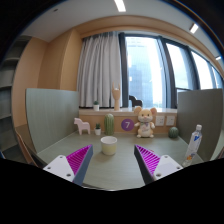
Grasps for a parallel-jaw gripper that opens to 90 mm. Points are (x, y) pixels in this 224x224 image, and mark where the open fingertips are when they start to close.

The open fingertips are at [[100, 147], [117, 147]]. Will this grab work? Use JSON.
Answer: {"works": true}

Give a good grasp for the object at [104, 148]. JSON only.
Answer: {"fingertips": [[100, 147], [117, 147]]}

